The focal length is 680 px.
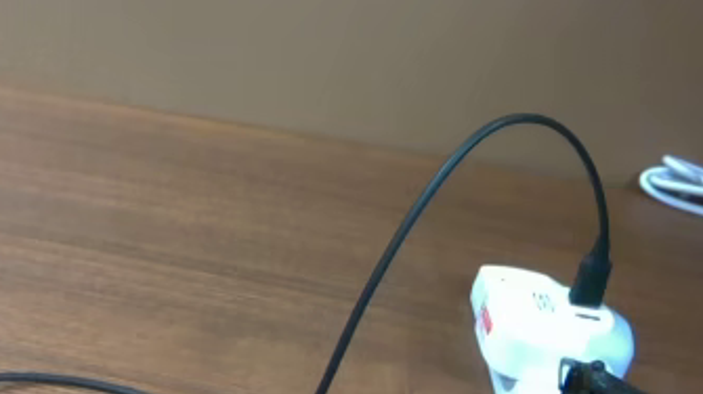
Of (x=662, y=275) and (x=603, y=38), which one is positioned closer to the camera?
(x=662, y=275)

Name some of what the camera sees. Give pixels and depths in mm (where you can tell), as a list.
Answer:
- cable (380,273)
- socket (536,334): 351 mm

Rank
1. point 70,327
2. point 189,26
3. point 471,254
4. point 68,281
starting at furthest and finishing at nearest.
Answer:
1. point 189,26
2. point 471,254
3. point 68,281
4. point 70,327

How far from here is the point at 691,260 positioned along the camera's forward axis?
562 mm

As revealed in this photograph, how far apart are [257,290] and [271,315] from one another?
0.080 ft

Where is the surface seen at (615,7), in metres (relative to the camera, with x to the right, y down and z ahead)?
(0.211, -0.155, 0.585)

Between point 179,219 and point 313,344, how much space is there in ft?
0.462

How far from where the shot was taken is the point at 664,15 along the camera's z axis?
0.590 m

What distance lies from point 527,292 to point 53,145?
1.199 ft

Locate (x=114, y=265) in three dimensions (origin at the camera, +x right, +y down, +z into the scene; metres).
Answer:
(-0.145, 0.042, 0.403)

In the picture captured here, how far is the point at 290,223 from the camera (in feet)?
1.600

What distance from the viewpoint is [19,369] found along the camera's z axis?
1.035ft

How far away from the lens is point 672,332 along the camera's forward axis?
0.472 metres

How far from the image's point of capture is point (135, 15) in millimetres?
567

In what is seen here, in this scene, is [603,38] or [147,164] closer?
[147,164]

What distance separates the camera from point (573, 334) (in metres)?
0.351

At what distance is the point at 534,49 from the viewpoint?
60.0 cm

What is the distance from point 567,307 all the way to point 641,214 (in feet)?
0.941
